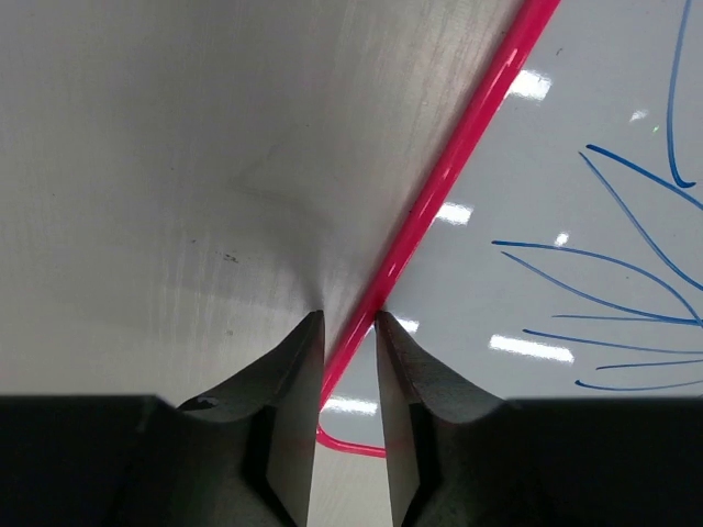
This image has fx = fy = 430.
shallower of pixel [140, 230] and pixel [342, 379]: pixel [140, 230]
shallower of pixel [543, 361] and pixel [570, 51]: pixel [570, 51]
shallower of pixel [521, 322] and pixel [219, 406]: pixel [219, 406]
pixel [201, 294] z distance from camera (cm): 14.3
